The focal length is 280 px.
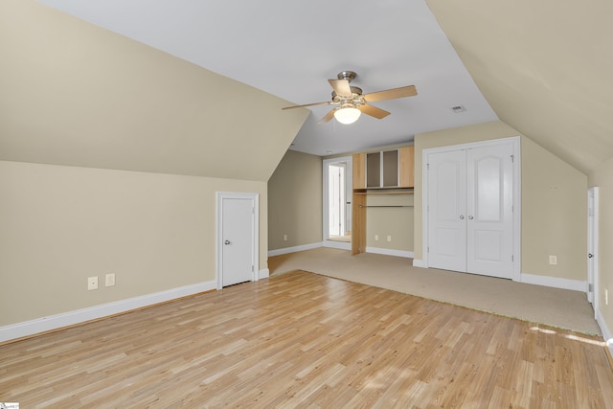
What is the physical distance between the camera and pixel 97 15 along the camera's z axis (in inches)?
78.0

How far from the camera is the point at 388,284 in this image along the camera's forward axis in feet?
13.9

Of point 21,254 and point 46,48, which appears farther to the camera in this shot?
point 21,254

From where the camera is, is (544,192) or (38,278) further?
(544,192)

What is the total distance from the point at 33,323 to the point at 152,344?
4.04 ft

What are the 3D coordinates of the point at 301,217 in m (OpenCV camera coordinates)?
(-0.14, 0.34, 7.21)

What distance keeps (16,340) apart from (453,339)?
4.00 meters

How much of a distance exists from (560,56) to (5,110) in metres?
3.67

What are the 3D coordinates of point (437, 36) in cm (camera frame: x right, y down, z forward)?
(104, -133, 223)

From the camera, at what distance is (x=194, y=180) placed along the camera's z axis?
3869mm

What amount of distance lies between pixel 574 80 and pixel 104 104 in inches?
133

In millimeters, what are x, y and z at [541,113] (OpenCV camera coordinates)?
(1979, -766, 2365)

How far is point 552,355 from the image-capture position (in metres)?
2.30

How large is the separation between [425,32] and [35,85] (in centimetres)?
307

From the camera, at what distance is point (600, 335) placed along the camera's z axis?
2.61m

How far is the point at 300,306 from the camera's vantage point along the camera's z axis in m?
3.41

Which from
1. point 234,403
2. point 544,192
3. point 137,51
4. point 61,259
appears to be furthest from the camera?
point 544,192

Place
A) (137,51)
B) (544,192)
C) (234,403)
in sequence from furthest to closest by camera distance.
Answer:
(544,192)
(137,51)
(234,403)

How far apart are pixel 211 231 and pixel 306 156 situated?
3.91m

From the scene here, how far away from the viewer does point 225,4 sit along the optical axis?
6.10 ft

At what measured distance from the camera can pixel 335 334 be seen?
2695 millimetres

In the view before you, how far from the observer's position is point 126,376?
2.06 m
